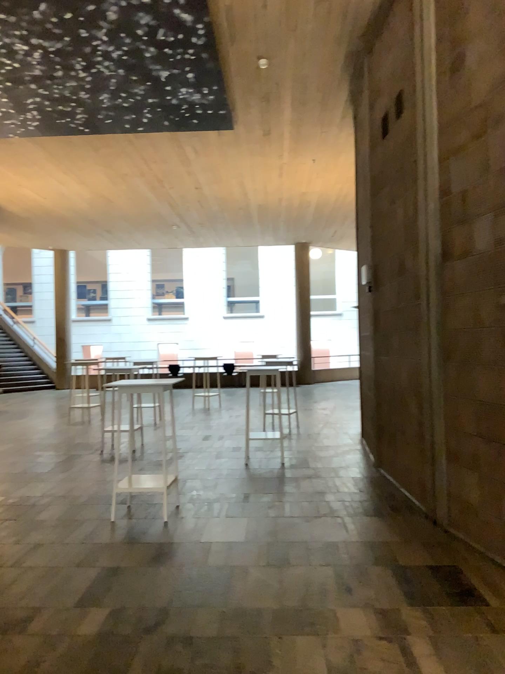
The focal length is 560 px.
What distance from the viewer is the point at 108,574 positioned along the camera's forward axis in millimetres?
3686

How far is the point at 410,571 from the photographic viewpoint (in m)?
3.65

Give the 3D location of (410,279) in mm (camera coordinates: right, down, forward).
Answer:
(1379, -492, 4957)

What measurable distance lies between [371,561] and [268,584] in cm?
79

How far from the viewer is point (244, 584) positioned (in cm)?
347

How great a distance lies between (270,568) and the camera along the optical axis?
3.69m

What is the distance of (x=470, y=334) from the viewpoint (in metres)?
3.93

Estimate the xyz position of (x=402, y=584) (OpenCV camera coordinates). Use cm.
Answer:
(91, 152, 345)

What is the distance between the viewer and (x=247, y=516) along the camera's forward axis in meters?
4.72

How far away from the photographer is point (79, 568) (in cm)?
378

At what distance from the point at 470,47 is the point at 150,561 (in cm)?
419

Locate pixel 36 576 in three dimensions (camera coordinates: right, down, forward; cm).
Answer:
(-141, 157, 367)

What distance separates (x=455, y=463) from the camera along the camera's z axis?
421 cm

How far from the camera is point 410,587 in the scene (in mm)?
3412
